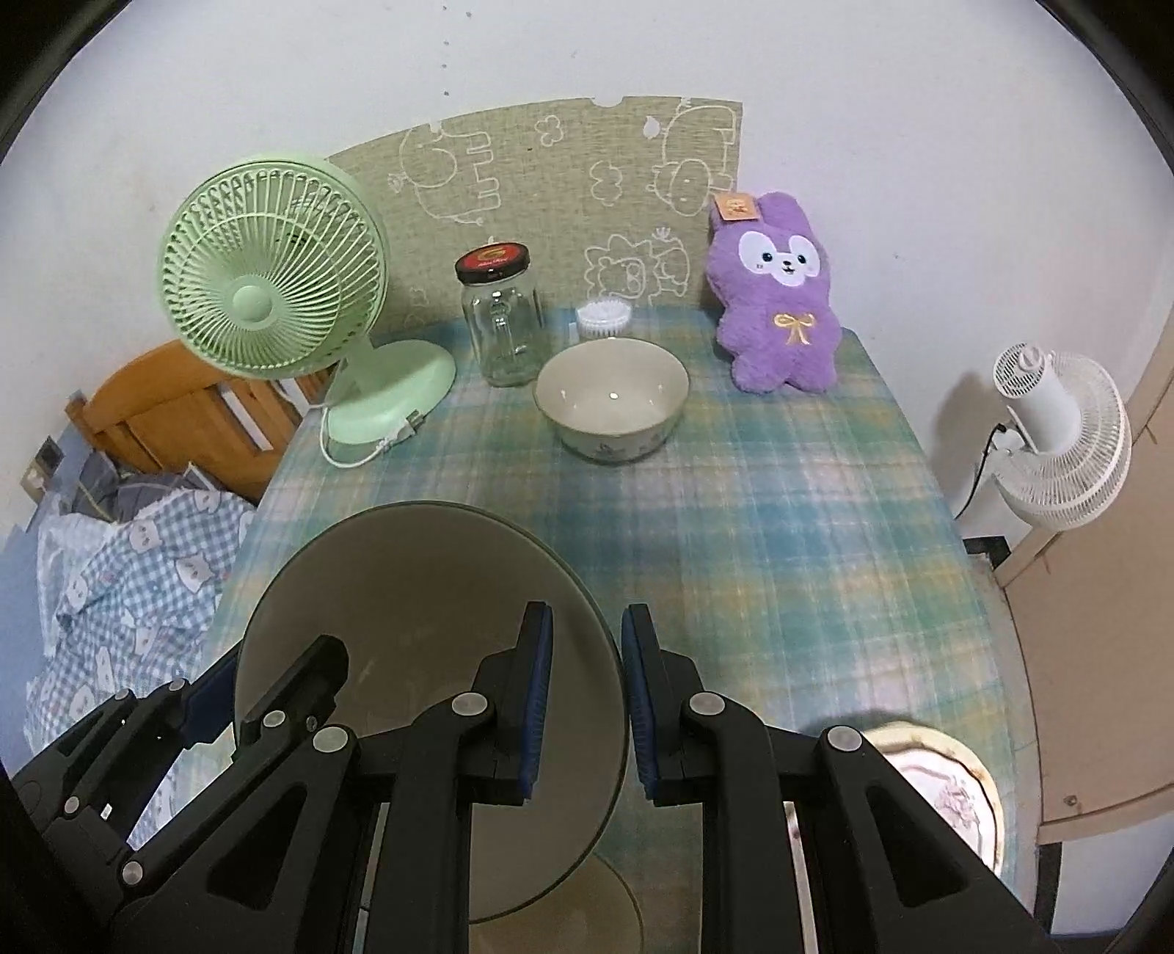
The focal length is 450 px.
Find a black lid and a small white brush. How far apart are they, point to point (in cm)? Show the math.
Black lid: pixel (493, 262), depth ≈ 36.2 cm
Small white brush: pixel (604, 318), depth ≈ 40.1 cm
Offset in the image plane ≈ 11.0 cm
Depth offset = 40.1 − 36.2 = 3.9 cm
Distance = √(offset in the image plane² + depth offset²) = √(11.0² + 3.9²) = 11.7 cm
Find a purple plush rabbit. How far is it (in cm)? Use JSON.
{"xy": [782, 294], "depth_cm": 36.9}
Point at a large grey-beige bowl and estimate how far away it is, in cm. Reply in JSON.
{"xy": [412, 588], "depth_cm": 14.3}
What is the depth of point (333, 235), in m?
0.244
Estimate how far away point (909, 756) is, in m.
0.174
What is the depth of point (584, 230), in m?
0.442
